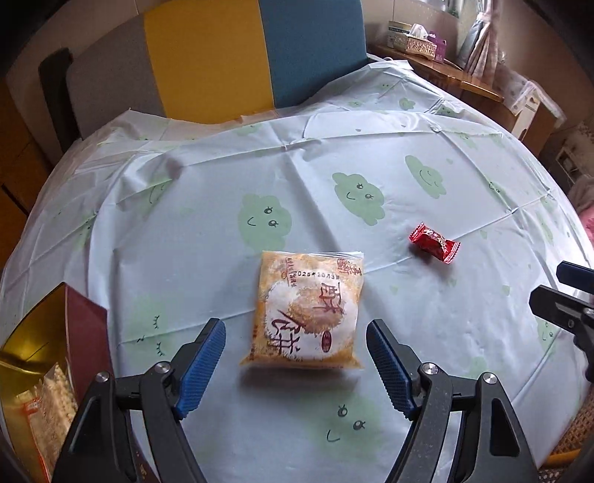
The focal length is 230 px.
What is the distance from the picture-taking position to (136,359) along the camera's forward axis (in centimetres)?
12.9

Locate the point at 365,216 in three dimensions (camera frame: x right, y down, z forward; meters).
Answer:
(0.062, -0.038, 0.191)

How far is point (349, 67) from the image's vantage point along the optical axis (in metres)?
0.579

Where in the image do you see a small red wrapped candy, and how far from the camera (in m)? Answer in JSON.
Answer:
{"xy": [434, 241], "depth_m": 0.163}

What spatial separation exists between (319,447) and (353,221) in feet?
0.567

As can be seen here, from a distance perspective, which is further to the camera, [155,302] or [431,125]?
[431,125]

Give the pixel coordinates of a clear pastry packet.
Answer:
(305, 315)

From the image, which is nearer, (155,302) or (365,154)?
(155,302)

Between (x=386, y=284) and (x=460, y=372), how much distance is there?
0.310ft

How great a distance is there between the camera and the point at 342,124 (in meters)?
0.264

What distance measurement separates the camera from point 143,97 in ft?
1.591

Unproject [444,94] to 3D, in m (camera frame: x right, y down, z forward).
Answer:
(0.408, -0.449, 0.397)

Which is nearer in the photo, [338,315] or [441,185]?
[338,315]

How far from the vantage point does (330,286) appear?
139mm

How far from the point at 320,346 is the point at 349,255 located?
7.7cm

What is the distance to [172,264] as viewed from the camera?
169 mm

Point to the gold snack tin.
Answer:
[33,346]

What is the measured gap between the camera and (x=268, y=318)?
128mm

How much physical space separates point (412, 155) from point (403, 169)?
0.039 meters

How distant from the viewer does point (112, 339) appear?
0.445 ft
